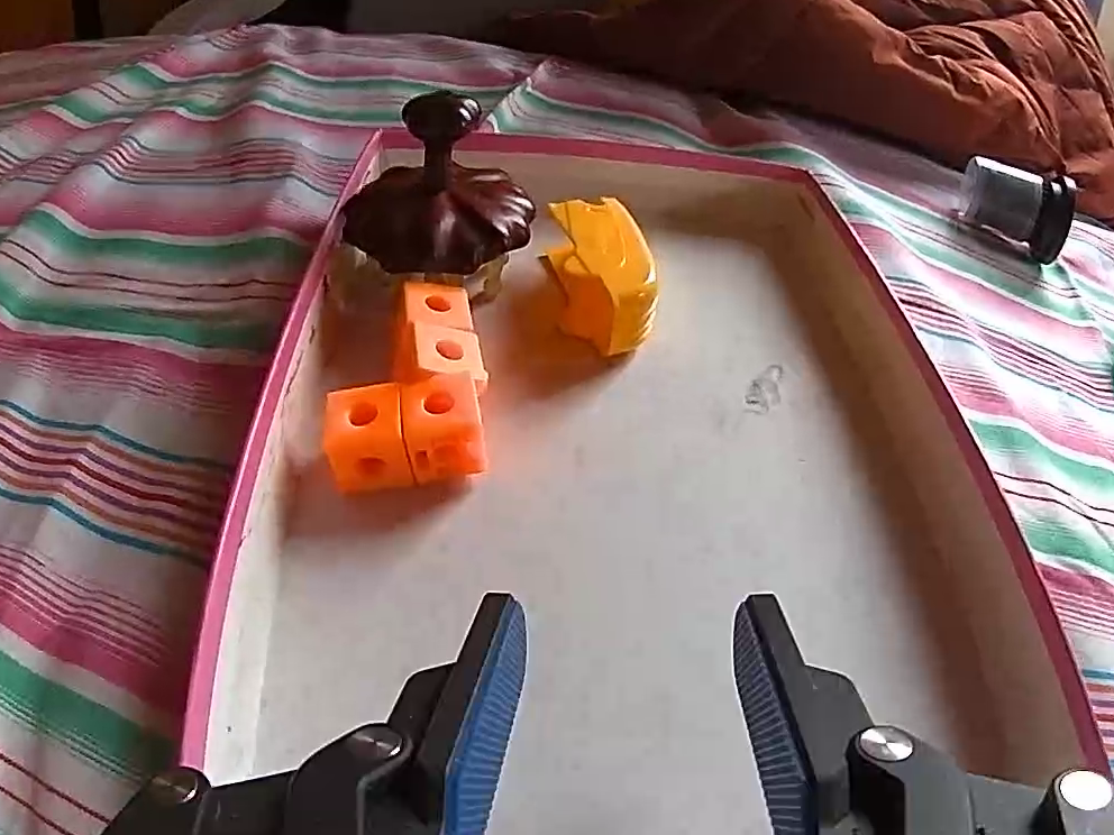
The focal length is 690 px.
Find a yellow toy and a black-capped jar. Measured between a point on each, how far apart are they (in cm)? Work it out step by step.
Yellow toy: pixel (602, 287), depth ≈ 20.3 cm
Black-capped jar: pixel (1019, 201), depth ≈ 34.0 cm
Difference in the image plane ≈ 25.0 cm
Depth difference = 34.0 - 20.3 = 13.7 cm
Straight-line distance = sqrt(difference in the image plane^2 + depth difference^2) = sqrt(25.0^2 + 13.7^2) = 28.5 cm
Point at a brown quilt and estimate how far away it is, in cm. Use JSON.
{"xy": [922, 61], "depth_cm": 38.1}
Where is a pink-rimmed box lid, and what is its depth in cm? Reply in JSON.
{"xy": [756, 504], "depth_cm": 19.0}
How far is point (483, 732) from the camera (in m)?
0.085
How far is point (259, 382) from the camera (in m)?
0.192
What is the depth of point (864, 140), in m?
0.413
